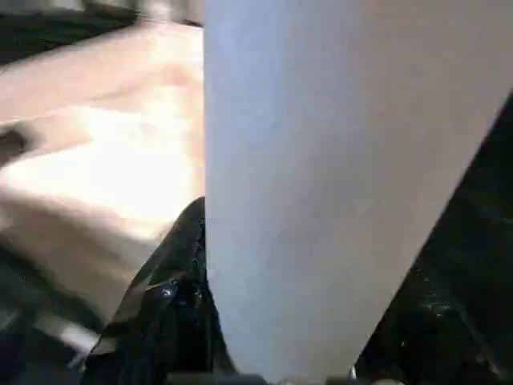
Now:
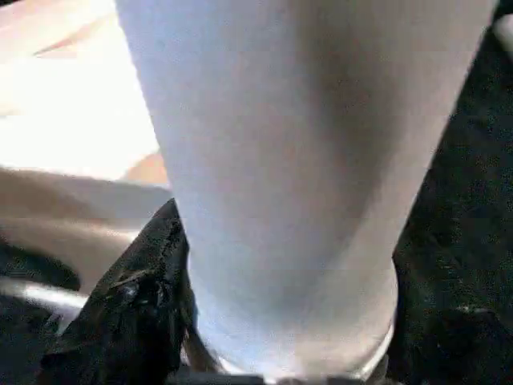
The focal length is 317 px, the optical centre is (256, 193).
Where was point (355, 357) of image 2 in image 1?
out of view
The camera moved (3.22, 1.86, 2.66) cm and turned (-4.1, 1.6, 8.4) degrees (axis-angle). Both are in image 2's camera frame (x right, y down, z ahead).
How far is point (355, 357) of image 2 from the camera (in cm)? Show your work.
In image 1: out of view, so can't triangulate
Estimated depth ≈ 7.2 cm
